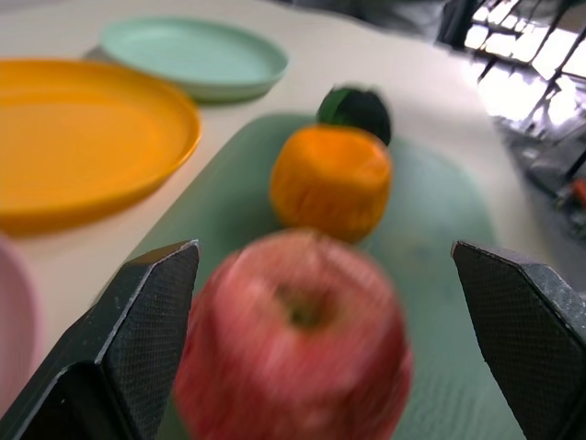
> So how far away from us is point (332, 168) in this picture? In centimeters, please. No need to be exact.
20cm
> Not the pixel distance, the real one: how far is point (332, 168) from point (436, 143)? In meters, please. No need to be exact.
0.22m
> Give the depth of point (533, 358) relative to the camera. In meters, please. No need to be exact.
0.07m
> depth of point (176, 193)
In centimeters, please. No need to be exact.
24cm
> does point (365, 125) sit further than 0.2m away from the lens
Yes
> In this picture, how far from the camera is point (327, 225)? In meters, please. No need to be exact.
0.20m
